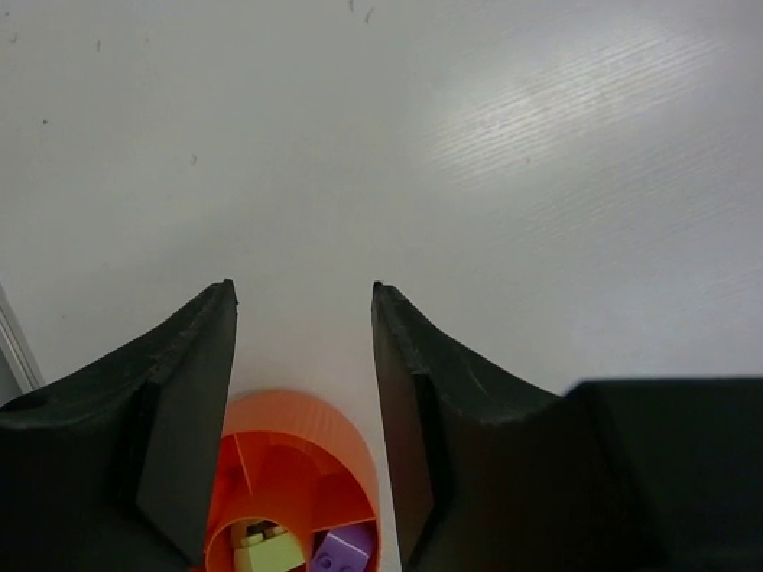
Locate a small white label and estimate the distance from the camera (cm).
I'd need a view that shows the small white label, and this one doesn't.
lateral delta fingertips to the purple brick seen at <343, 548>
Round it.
Right 2 cm
